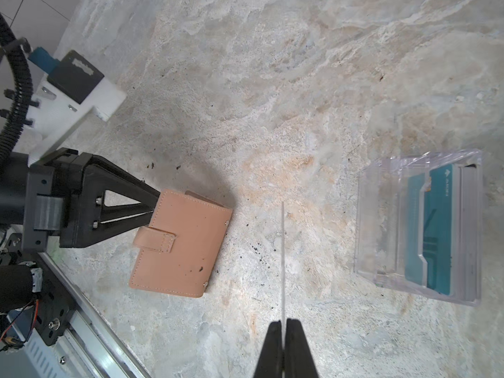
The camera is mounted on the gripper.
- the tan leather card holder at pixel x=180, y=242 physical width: 0.091 meters
